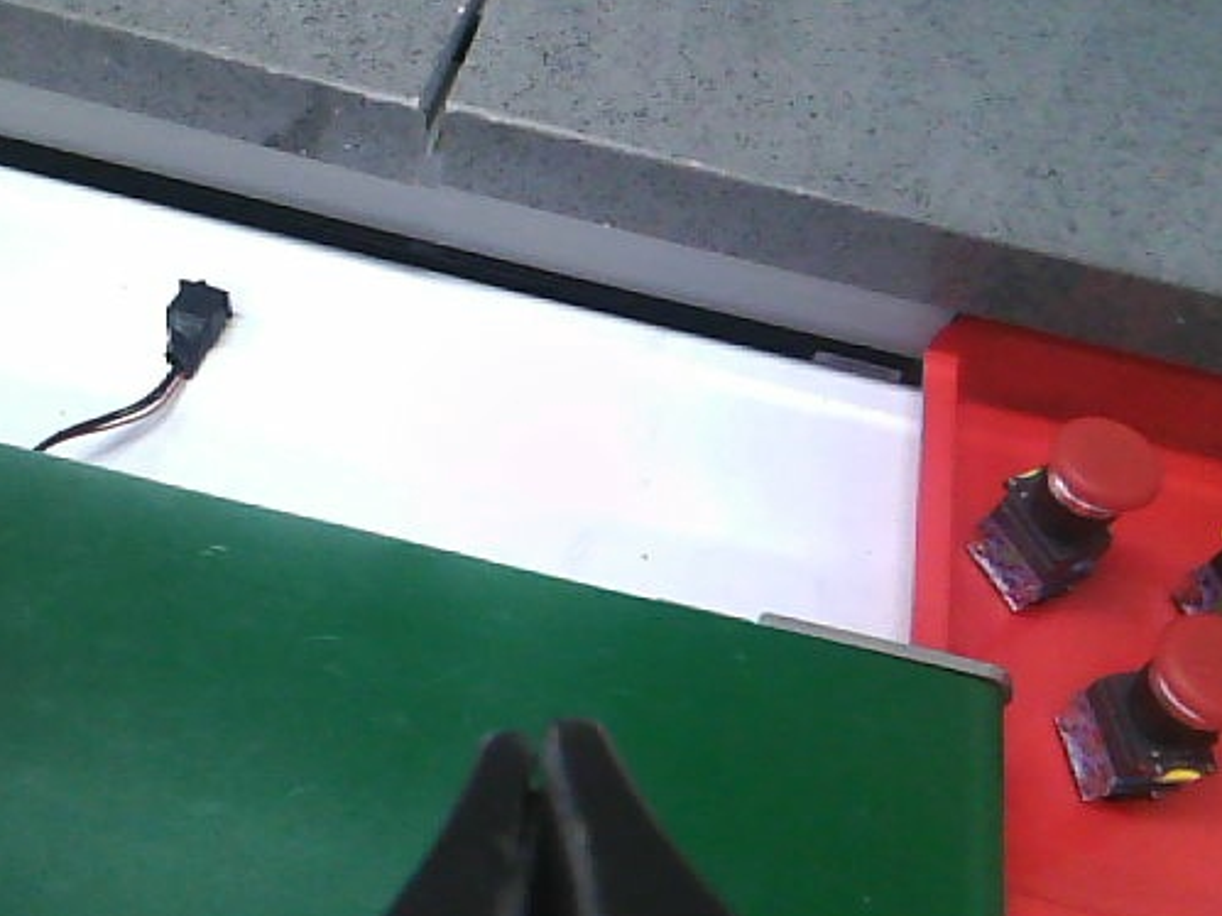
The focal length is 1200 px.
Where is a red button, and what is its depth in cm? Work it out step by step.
Pixel: (1210, 674)
Edge pixels: (1214, 615), (1214, 731)
Span in pixels = 731 - 615 = 116 px
True span ≈ 3.6 cm
Depth = focal length · true span / span in pixels = 1200 · 3.6 / 116 = 37.2 cm
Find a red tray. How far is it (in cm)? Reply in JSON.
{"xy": [1193, 887], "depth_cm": 40.4}
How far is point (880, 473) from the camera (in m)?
0.491
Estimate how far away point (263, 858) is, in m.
0.317
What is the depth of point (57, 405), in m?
0.469
